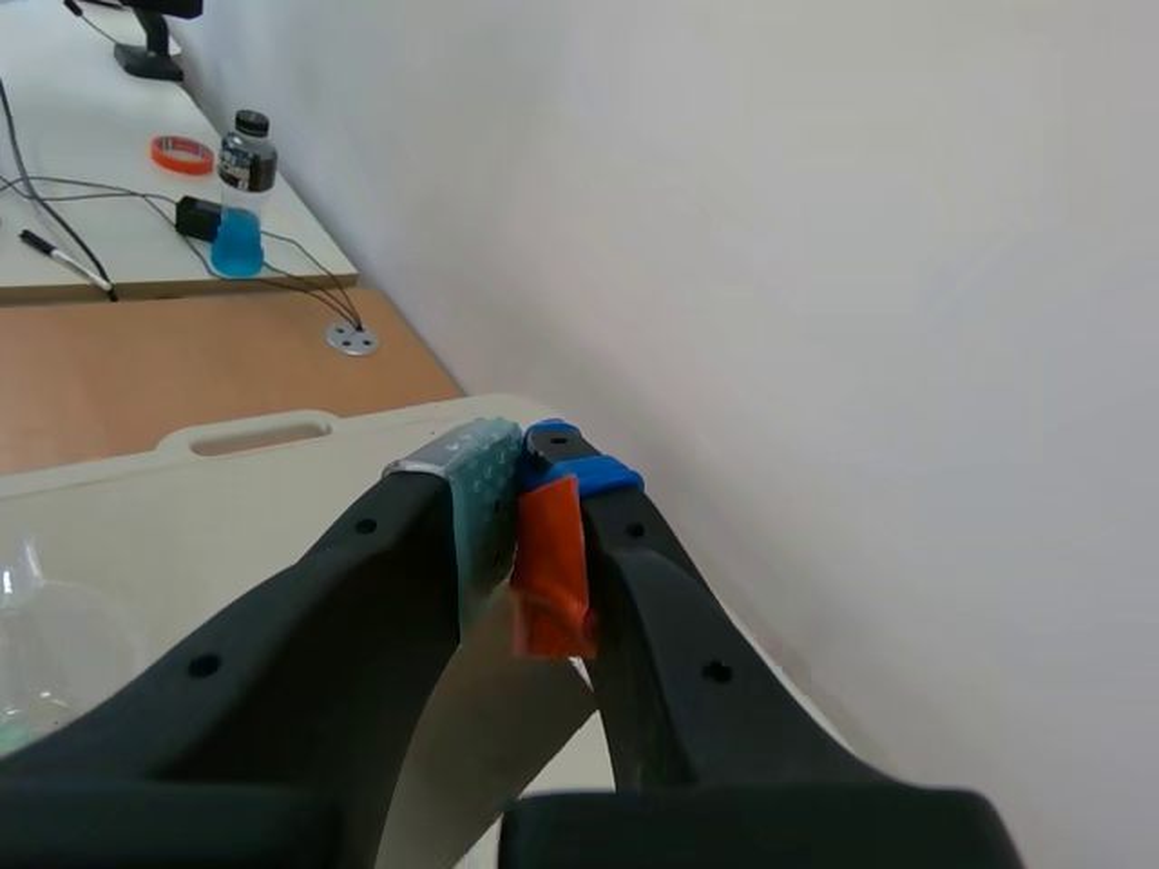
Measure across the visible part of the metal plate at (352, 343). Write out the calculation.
Physical span ≈ 7.4 cm
Edges: (326, 331), (378, 348)
Span in pixels = √((378 - 326)² + (348 - 331)²) = 55 px
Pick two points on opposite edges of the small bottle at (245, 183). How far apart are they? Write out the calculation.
Physical span ≈ 22.6 cm
Edges: (239, 278), (251, 112)
Span in pixels = √((251 - 239)² + (278 - 112)²) = 166 px
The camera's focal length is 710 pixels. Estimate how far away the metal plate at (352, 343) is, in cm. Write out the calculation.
Depth = focal length · physical span / span in pixels = 710 · 7.4 / 55 = 95.5 cm
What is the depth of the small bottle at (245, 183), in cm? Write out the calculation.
Depth = focal length · physical span / span in pixels = 710 · 22.6 / 166 = 96.7 cm
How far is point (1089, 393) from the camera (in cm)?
49.6
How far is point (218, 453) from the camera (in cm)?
51.9
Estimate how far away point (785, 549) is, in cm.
69.6
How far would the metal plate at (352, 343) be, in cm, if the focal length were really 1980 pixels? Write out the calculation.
Depth = focal length · physical span / span in pixels = 1980 · 7.4 / 55 = 266.4 cm
